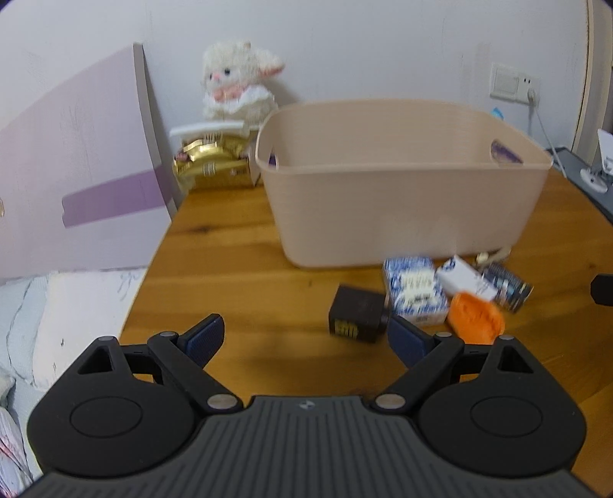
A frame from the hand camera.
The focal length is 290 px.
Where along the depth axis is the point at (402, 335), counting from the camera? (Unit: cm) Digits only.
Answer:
11.9
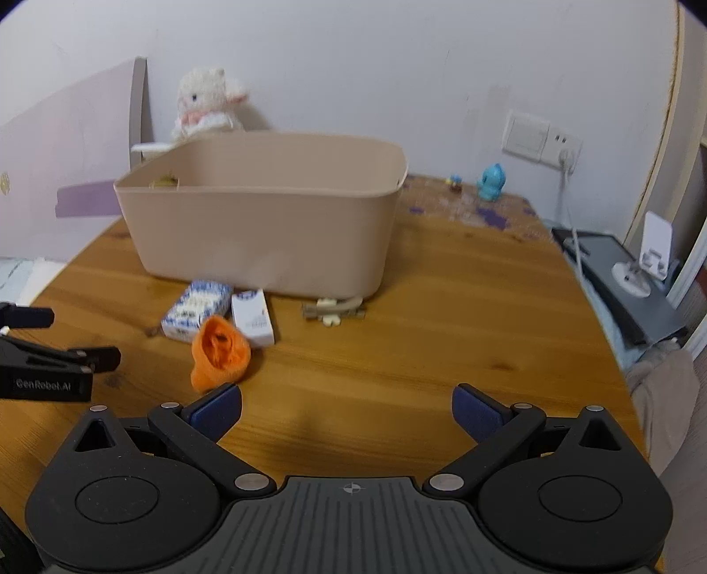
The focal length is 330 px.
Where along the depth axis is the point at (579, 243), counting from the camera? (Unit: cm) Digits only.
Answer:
54.2
